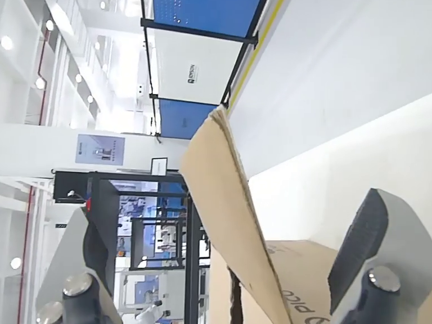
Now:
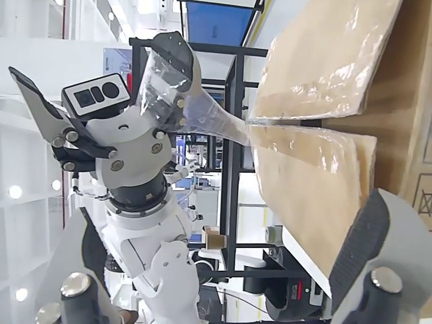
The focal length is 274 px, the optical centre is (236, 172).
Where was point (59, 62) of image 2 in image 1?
[30, 145]
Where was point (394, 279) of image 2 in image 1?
on the gripper
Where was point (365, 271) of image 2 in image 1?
on the gripper
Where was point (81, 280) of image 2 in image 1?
on the gripper
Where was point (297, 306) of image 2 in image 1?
out of view
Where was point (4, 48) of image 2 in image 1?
out of view
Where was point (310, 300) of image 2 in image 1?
out of view
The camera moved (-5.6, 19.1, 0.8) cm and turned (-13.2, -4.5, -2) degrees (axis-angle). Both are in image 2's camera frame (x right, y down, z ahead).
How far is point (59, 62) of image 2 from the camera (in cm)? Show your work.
Same point in image 1: (30, 145)
Lens distortion: too large to triangulate
Depth ≈ 352.2 cm
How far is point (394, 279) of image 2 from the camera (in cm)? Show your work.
Same point in image 1: it moves with the camera, so can't triangulate
Depth ≈ 6.7 cm
